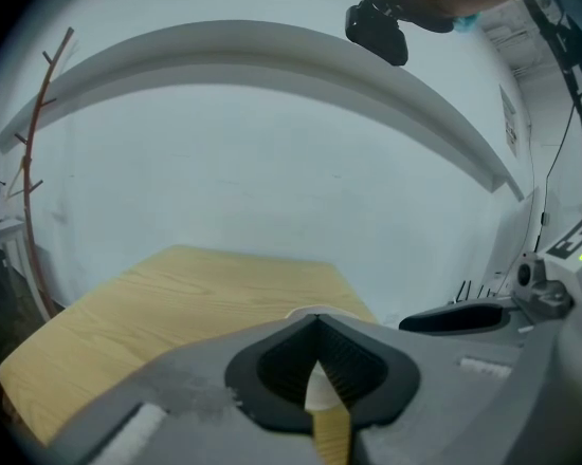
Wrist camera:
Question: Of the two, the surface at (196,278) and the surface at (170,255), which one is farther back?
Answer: the surface at (170,255)

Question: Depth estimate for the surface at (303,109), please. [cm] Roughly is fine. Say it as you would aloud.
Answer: forty-six centimetres

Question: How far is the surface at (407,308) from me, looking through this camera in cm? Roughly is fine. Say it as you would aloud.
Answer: seventy-two centimetres

